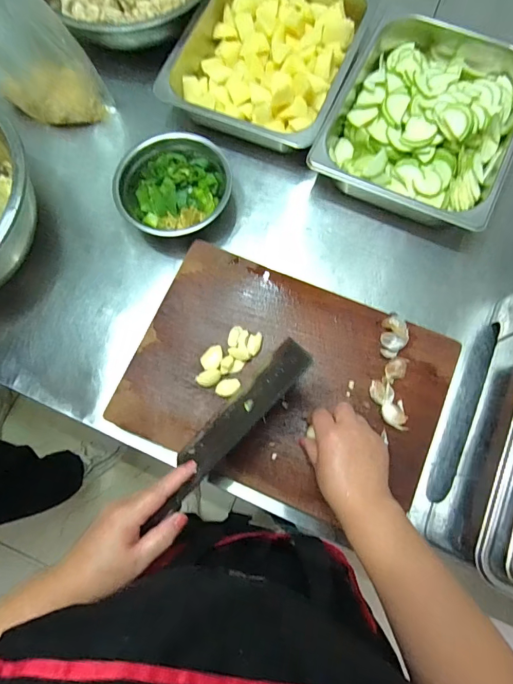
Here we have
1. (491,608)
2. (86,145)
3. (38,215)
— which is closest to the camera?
(491,608)

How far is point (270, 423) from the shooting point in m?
0.50

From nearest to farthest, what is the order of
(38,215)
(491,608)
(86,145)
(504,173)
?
(491,608) < (504,173) < (38,215) < (86,145)

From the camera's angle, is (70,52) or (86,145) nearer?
(70,52)

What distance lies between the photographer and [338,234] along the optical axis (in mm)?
608

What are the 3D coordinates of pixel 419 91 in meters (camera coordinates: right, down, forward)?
(0.244, -0.373, 0.589)

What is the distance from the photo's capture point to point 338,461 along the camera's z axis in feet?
1.33

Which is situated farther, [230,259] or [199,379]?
[230,259]

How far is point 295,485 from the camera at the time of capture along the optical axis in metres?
0.49

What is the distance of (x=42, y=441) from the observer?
1246 millimetres

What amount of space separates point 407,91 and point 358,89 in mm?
77

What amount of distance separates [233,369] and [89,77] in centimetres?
51.3

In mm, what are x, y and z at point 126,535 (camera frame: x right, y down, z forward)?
(-119, 177, 370)

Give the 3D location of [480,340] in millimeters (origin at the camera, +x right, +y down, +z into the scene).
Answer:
(320, -1, 557)

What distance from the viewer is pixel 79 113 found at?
2.148 ft

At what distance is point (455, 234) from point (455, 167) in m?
0.09

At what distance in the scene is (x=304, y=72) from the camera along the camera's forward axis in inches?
24.81

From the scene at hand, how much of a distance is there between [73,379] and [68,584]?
29.1cm

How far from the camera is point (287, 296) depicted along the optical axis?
0.55 metres

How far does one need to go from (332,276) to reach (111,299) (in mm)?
328

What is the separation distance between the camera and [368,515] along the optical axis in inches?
14.60

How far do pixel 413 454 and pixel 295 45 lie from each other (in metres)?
0.67
